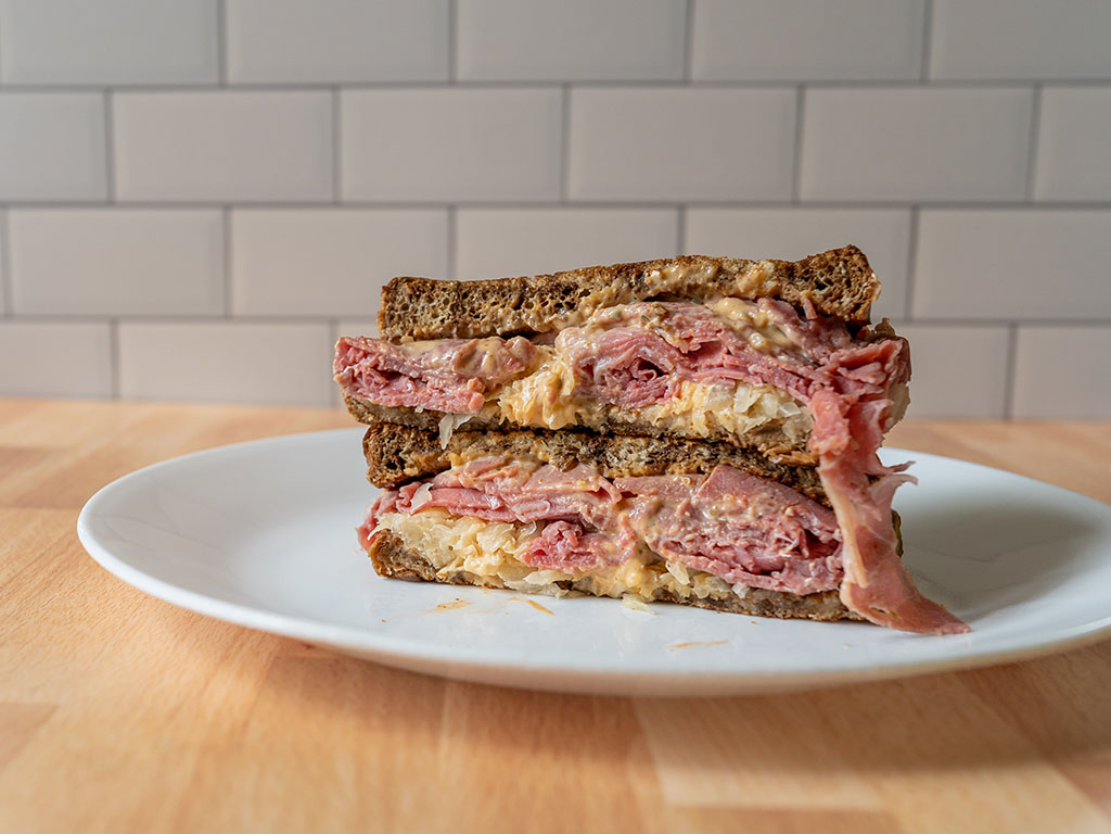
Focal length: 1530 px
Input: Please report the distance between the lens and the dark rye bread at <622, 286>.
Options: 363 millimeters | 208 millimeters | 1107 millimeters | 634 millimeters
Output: 363 millimeters
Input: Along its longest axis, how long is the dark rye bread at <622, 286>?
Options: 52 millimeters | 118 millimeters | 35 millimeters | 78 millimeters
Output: 118 millimeters
